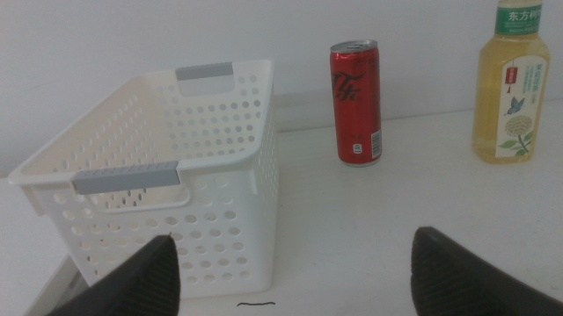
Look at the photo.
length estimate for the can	15cm.
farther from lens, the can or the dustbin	The can.
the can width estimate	5cm.
